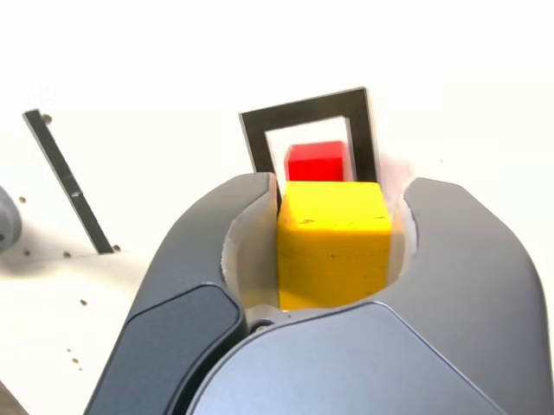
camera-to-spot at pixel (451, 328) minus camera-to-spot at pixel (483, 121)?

-17.9 centimeters.

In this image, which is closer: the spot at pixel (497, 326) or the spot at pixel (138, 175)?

The spot at pixel (497, 326).

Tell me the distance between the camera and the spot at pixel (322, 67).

23.8 centimeters.

